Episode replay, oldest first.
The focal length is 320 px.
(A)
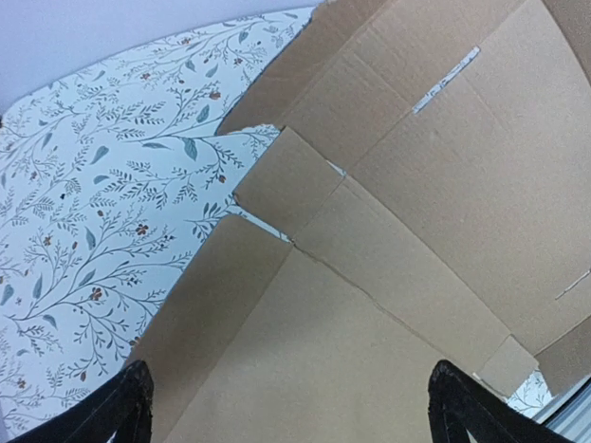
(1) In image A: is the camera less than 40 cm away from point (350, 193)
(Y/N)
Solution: Y
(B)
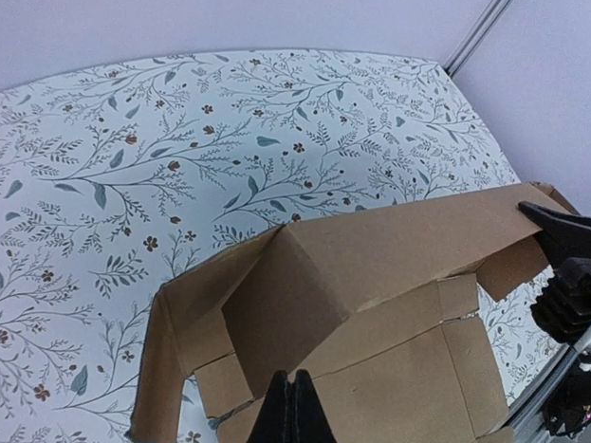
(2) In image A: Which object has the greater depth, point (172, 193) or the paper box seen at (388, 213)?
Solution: point (172, 193)
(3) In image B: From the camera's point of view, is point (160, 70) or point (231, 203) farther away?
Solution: point (160, 70)
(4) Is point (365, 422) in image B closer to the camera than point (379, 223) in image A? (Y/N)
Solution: N
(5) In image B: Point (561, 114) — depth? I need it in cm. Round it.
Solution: 51
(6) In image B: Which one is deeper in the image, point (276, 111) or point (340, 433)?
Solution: point (276, 111)
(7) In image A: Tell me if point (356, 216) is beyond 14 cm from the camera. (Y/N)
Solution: Y
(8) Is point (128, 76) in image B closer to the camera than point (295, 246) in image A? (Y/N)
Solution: N
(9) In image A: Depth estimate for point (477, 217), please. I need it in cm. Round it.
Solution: 21
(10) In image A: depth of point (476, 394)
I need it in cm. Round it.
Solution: 7
